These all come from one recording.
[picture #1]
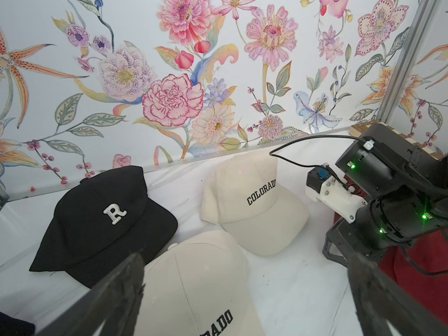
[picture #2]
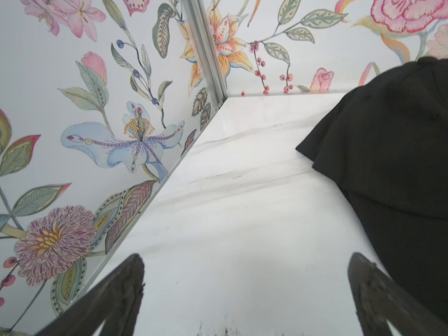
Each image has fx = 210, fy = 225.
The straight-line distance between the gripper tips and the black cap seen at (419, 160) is one hundred eighty-three millimetres.
